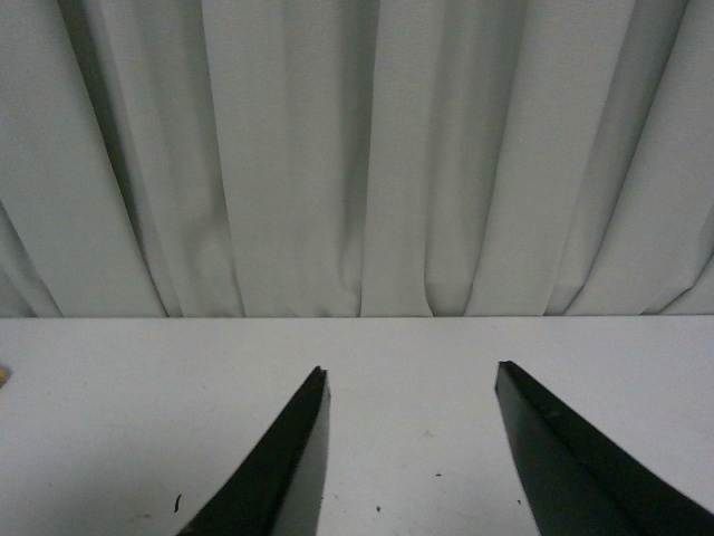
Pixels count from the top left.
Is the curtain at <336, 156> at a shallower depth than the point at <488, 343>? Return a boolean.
True
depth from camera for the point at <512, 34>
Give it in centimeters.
Around 36.3 centimeters
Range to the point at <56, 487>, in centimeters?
Around 35.3 centimeters
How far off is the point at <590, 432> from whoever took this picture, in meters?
Around 0.075 meters
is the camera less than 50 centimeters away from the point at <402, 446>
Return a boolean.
True
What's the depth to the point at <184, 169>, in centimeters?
Around 42.4 centimeters
